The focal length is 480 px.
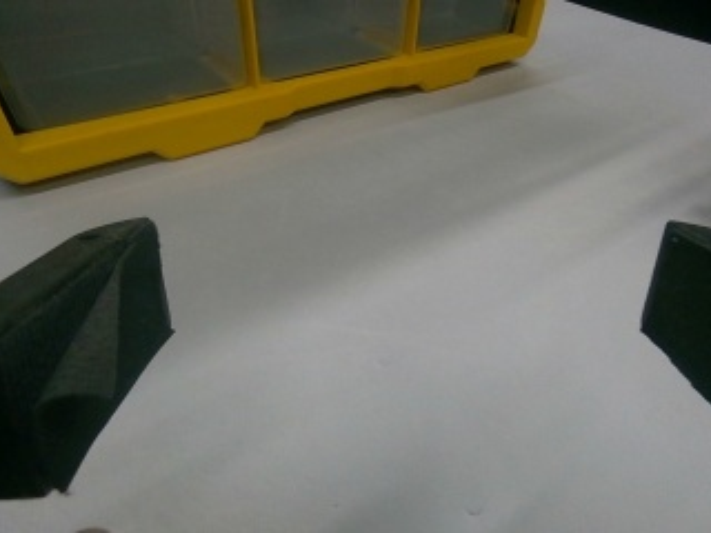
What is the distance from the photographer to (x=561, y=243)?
22.5cm

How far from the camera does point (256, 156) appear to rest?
0.28m

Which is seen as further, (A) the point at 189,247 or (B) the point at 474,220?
(B) the point at 474,220

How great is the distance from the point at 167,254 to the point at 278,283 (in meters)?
0.05

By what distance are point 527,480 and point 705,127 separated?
12.83 inches

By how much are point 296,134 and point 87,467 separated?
0.21 m

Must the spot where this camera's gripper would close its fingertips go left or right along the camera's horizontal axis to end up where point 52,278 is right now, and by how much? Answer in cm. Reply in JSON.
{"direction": "left", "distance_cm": 5.2}

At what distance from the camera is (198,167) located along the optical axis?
0.865 ft

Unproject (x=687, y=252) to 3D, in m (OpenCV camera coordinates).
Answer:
(0.056, -0.002, 0.078)

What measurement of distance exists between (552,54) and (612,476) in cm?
41.7

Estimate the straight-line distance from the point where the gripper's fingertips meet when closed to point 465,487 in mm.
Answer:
78

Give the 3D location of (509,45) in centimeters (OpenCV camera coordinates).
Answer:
(12.6, -18.0, 38.5)

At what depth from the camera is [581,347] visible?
0.580 feet

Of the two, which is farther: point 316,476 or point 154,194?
point 154,194

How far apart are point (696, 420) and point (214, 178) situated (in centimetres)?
23.5

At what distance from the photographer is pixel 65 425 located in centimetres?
6.5

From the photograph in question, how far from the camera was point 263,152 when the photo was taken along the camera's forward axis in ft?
0.92

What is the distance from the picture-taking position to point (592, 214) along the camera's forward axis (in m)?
0.24

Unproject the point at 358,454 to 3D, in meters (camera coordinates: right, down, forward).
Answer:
(0.001, 0.056, 0.145)

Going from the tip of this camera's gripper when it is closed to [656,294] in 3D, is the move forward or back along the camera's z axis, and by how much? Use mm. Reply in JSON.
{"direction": "back", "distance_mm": 22}

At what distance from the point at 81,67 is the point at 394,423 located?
214mm

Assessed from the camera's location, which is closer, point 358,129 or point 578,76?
point 358,129

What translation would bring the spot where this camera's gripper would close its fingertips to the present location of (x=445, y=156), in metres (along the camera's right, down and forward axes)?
(0.043, -0.061, 0.178)

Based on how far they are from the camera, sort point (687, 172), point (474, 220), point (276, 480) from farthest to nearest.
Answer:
point (687, 172), point (474, 220), point (276, 480)

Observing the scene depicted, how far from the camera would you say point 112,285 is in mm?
75

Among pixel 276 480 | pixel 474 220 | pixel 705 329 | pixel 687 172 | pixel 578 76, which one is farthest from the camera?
pixel 578 76

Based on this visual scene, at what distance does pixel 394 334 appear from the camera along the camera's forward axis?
18.0cm
